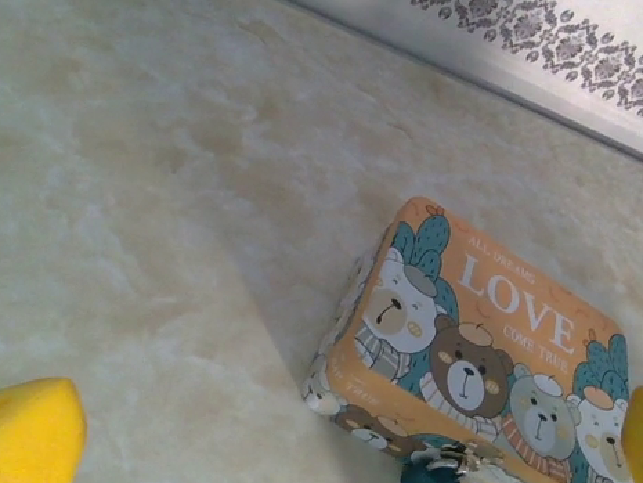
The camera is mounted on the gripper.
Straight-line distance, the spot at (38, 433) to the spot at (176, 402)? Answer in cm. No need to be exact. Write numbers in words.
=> twenty-one centimetres
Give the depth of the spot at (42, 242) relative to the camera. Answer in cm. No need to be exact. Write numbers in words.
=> thirty centimetres
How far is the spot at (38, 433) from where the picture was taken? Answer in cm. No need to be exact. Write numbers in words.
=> nine centimetres
